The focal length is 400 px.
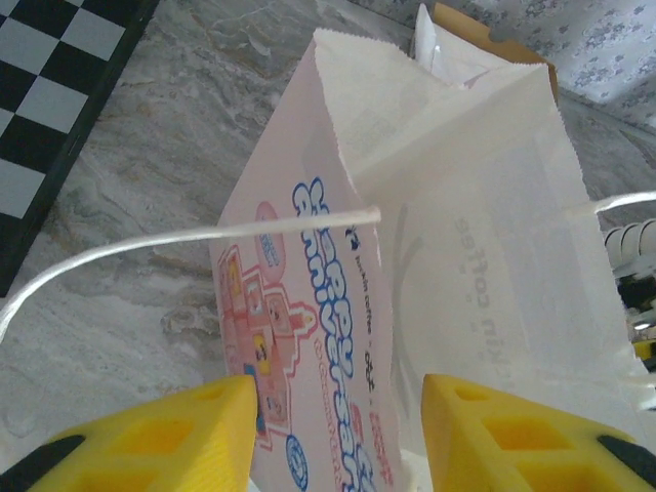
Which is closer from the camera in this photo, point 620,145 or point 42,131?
point 42,131

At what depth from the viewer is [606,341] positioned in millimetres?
160

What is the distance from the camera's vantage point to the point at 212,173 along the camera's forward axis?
413 mm

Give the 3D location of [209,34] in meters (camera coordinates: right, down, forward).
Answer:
(-0.139, -0.239, 0.448)

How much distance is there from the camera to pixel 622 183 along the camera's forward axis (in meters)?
0.67

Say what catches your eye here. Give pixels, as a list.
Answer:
- paper bag (461, 236)

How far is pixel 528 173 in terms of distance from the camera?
0.18 meters

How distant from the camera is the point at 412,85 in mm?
157

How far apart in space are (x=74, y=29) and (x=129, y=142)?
10.4 cm

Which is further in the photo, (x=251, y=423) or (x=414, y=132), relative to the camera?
(x=414, y=132)

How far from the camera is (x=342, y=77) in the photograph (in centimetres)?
14.8

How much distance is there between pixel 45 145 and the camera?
32.5cm

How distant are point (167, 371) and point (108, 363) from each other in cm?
4.9

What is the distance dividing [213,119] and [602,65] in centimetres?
60.2

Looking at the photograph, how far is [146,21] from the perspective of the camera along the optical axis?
0.41m

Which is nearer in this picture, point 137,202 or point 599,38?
point 137,202

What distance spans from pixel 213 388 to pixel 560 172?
6.32 inches

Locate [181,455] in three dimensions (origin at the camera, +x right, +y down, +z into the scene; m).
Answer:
(-0.022, 0.031, 0.059)
